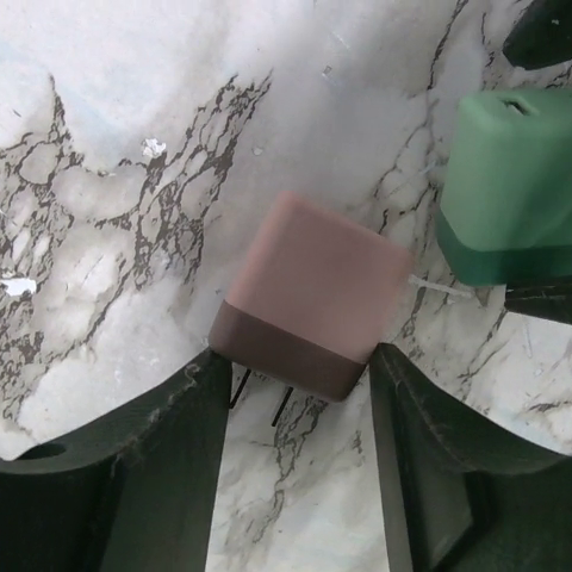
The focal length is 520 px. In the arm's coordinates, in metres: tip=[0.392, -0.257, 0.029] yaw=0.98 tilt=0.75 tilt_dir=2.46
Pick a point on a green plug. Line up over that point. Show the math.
Green plug: at (545, 143)
Spot straight below the gripper: (302, 357)
Error right in the image ≈ 0.053 m
Error up in the image ≈ 0.056 m
Image right, in the arm's axes = (cos(yaw), sin(yaw)) = (cos(0.98), sin(0.98)) = (0.557, 0.830)
Image up, in the arm's axes = (-sin(yaw), cos(yaw)) = (-0.830, 0.557)
Move = error right · image right + error up · image up = 0.053 · (0.557, 0.830) + 0.056 · (-0.830, 0.557) = (-0.017, 0.075) m
Target = tip + move = (0.392, -0.257) + (-0.017, 0.075) = (0.375, -0.182) m
Length of the move = √((-0.017)² + 0.075²) = 0.077 m
Lined up already (within 0.02 m)? 0.077 ≥ 0.02, so no
